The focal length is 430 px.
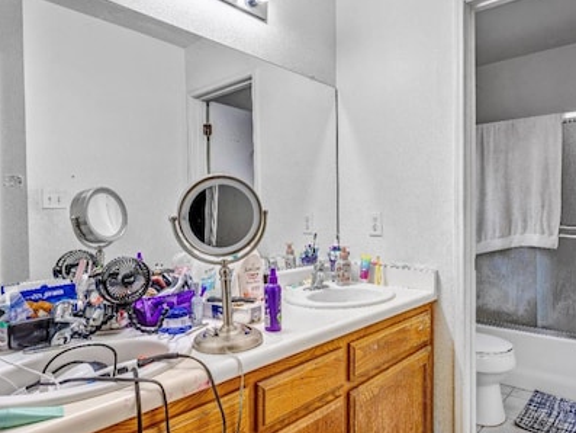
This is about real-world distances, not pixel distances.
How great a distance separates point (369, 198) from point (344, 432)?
42.8 inches

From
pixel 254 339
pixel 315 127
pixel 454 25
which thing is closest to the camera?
pixel 254 339

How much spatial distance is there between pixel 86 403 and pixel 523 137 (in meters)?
3.03

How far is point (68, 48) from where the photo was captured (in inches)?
56.1

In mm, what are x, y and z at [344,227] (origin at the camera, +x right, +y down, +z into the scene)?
(306, 56, 2227)

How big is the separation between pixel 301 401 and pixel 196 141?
102 centimetres

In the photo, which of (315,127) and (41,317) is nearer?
(41,317)

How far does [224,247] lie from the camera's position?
1.26m

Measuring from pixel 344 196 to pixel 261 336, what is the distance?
3.83 feet

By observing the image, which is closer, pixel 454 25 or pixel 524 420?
pixel 454 25

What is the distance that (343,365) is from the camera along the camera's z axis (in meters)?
1.39

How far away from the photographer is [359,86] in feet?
7.04

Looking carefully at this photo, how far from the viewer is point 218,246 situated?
1.26 m

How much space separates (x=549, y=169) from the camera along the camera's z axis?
2.76m

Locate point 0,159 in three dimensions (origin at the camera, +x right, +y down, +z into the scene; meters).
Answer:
(-0.79, -0.16, 1.30)

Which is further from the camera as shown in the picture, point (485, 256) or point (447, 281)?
point (485, 256)

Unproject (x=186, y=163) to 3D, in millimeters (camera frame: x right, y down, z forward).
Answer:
(-371, -201, 1670)

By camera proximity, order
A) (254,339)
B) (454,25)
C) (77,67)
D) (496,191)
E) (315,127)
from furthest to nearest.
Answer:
(496,191) > (315,127) > (454,25) > (77,67) > (254,339)

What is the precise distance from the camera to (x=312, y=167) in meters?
2.16

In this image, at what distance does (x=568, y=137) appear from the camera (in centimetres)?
272

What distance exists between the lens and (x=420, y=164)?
1.90m

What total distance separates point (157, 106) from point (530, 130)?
252 centimetres

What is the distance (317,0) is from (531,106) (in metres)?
1.96
